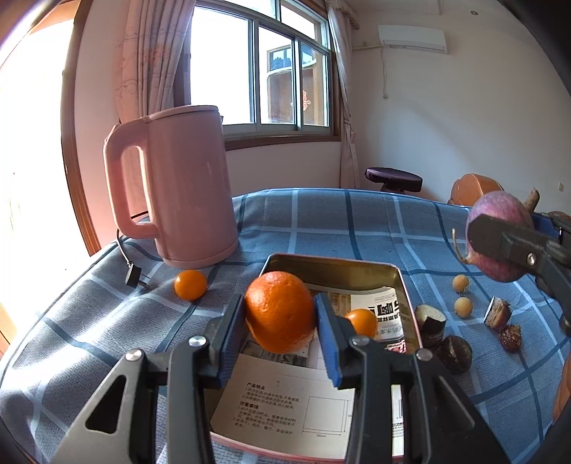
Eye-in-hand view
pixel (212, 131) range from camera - 25.8 centimeters
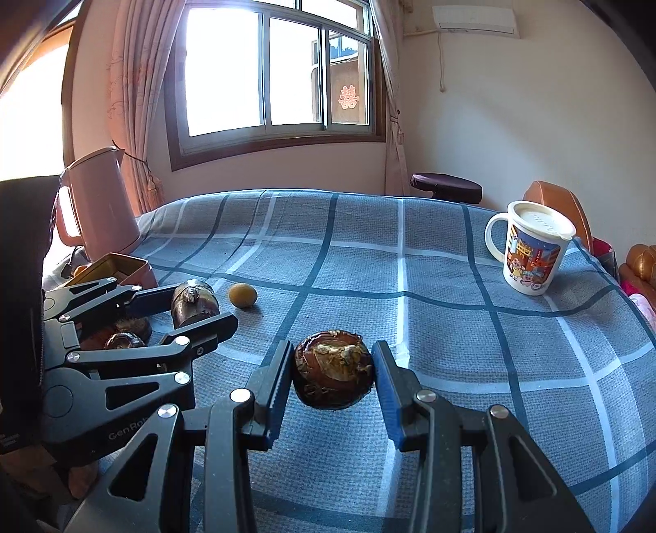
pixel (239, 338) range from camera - 21.3 centimeters
